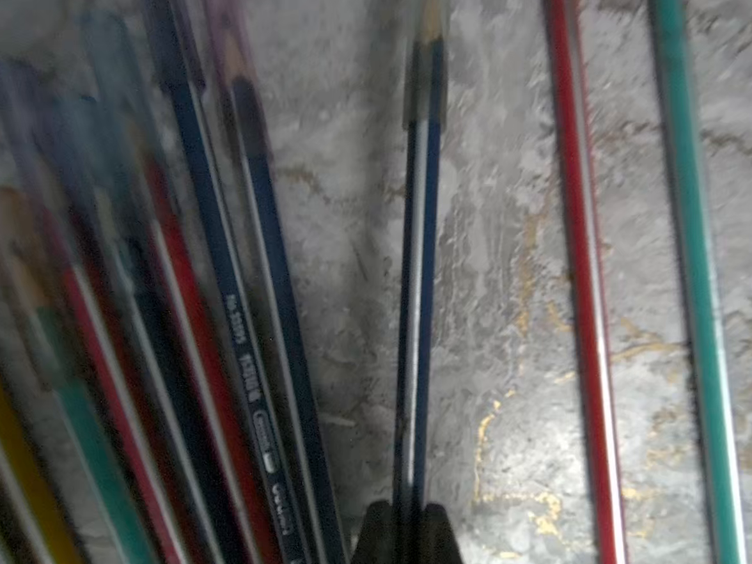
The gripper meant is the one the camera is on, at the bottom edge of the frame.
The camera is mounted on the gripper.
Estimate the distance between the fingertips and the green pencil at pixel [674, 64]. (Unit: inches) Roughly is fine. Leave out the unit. 5
